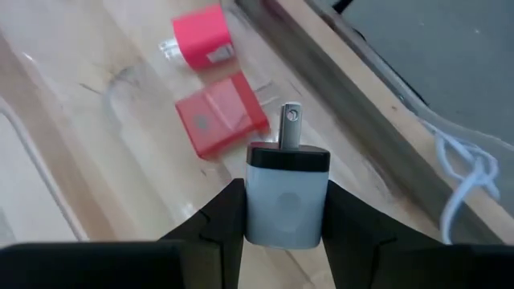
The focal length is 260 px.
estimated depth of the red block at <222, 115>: 183 mm
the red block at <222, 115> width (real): 54 mm
